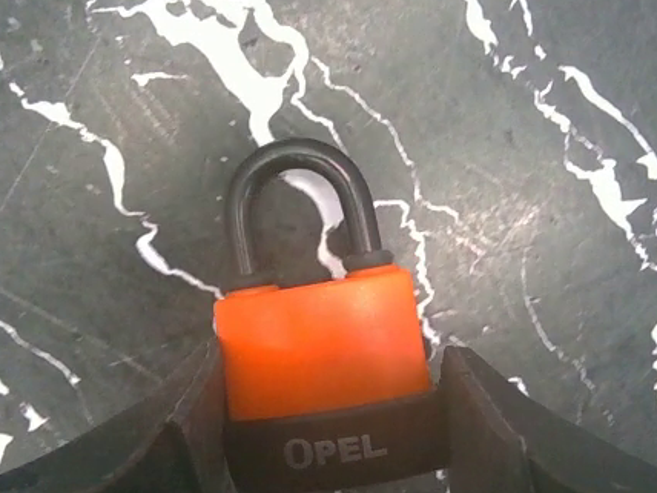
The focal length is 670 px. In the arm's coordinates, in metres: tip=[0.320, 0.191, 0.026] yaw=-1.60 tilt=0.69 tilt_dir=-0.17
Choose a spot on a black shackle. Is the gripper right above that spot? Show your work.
Black shackle: at (364, 220)
Spot straight below the gripper: (317, 354)
Offset right in the image ≈ 0.010 m
Offset up in the image ≈ 0.030 m
Image right, in the arm's axes = (cos(yaw), sin(yaw)) = (cos(-1.60), sin(-1.60)) = (-0.029, -1.000)
Image up, in the arm's axes = (-sin(yaw), cos(yaw)) = (1.000, -0.029)
Move = offset right · image right + offset up · image up = 0.010 · (-0.029, -1.000) + 0.030 · (1.000, -0.029) = (0.030, -0.011) m
Goal = tip + move = (0.320, 0.191) + (0.030, -0.011) = (0.350, 0.180) m
Distance to move = √(0.030² + (-0.011)²) = 0.032 m
Lined up (within 0.02 m)? 0.032 ≥ 0.02, so no
